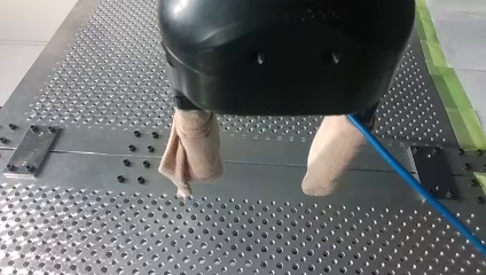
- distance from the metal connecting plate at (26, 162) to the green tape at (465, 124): 28 inches
